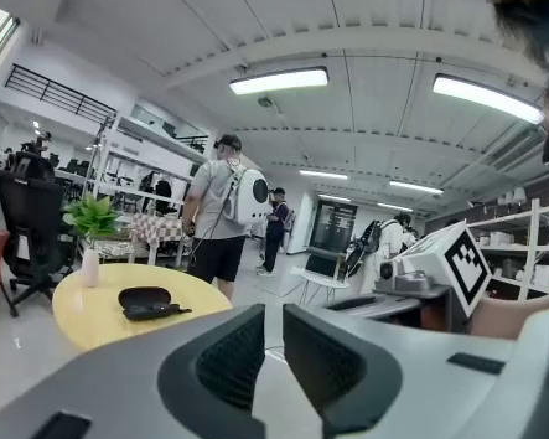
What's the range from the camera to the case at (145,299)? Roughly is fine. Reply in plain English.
The distance from the camera to the case at (145,299) is 0.5 m.
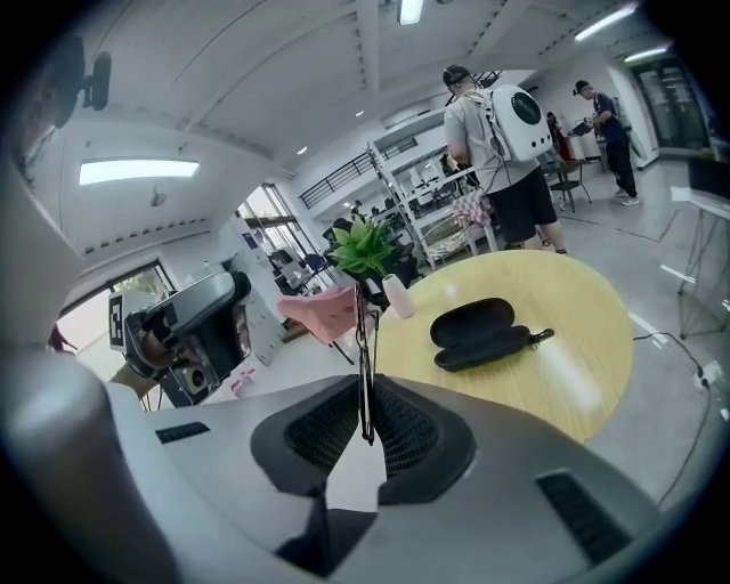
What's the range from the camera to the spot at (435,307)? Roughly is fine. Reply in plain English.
The distance from the camera to the spot at (435,307) is 0.5 m.
